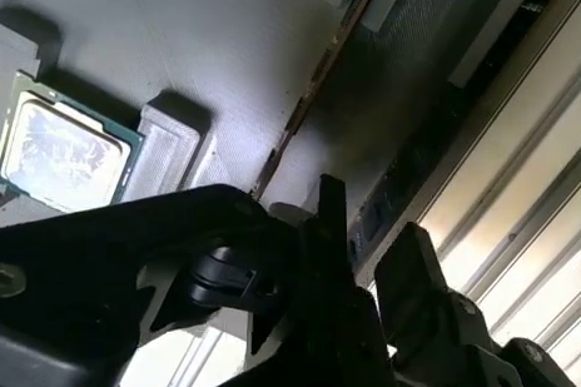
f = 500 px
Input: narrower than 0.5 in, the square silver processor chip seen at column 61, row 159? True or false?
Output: false
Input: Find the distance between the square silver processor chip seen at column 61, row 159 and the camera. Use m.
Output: It's 0.145 m away.
